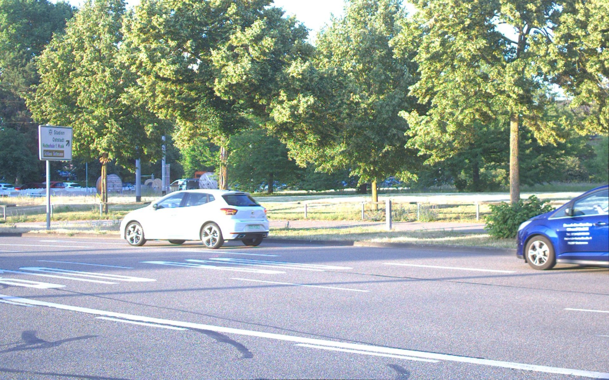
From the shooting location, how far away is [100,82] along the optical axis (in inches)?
1732

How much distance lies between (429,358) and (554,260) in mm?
10308

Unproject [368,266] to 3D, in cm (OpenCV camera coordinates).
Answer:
(123, 150, 2048)

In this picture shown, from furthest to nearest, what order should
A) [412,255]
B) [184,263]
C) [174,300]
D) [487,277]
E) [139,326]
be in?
1. [412,255]
2. [184,263]
3. [487,277]
4. [174,300]
5. [139,326]

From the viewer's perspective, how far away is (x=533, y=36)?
89.8ft

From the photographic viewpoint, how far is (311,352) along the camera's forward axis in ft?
32.5

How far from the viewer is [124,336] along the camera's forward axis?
10788mm

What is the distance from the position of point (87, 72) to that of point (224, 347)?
120 feet

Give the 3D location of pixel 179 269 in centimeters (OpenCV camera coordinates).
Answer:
(-219, 147, 1922)

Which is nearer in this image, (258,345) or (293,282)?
(258,345)

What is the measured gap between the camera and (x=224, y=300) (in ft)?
46.4

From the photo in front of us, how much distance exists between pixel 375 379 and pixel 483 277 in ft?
32.7

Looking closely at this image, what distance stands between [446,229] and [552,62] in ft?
27.5

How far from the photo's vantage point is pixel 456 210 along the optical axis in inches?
1588

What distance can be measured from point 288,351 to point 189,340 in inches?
45.7

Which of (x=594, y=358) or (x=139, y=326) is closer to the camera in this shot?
(x=594, y=358)

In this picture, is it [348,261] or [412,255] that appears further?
[412,255]

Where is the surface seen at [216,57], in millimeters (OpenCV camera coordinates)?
(-2587, -3850, 32644)

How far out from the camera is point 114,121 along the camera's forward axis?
4509cm

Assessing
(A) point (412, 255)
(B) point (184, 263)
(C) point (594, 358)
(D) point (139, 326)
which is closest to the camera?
(C) point (594, 358)

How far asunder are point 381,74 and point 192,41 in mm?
8520

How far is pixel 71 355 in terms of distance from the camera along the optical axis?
960 cm

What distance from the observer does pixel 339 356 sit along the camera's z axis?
378 inches
